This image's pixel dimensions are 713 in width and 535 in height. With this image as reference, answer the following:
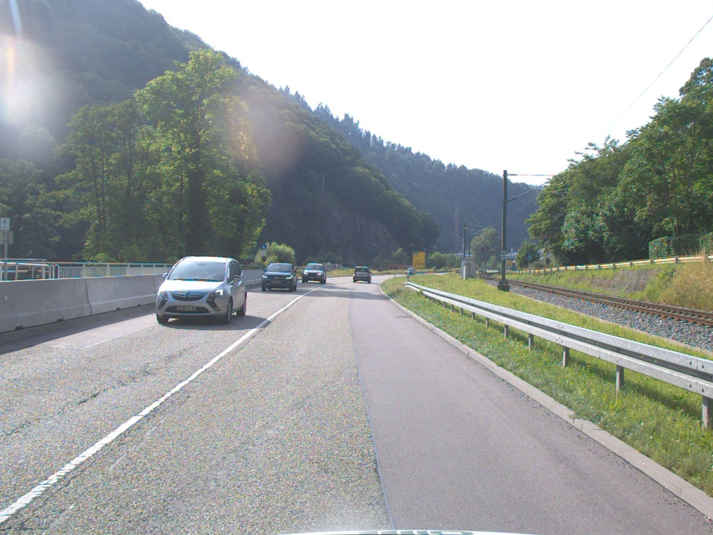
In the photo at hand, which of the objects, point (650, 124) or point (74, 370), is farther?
point (650, 124)

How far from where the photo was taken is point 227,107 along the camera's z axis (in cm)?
5695

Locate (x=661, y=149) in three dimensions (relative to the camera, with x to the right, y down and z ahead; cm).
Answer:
(1871, -691, 4348)

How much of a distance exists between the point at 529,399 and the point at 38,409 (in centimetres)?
543

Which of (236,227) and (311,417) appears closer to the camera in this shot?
(311,417)

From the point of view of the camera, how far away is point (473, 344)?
44.0 feet

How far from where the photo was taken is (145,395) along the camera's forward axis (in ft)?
28.4

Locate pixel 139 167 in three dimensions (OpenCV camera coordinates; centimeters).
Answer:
(-1693, -742, 5668)

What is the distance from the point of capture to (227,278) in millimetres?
19724

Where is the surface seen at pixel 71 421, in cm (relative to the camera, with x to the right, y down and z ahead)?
(-281, 144, 719)

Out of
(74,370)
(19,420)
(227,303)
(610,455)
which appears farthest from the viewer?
(227,303)

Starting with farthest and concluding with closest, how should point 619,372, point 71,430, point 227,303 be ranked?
point 227,303, point 619,372, point 71,430

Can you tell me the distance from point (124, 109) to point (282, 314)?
40467mm

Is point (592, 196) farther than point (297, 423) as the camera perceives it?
Yes

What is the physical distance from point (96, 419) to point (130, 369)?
3.40 metres

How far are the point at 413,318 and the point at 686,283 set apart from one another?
51.3 feet

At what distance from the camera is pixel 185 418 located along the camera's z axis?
24.1 feet

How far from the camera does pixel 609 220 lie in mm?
62515

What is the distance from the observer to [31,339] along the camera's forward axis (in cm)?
1418

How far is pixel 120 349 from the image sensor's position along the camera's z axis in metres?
13.0

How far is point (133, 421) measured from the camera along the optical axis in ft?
23.4

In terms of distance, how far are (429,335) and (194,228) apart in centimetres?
4501

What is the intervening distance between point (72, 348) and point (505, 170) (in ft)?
128
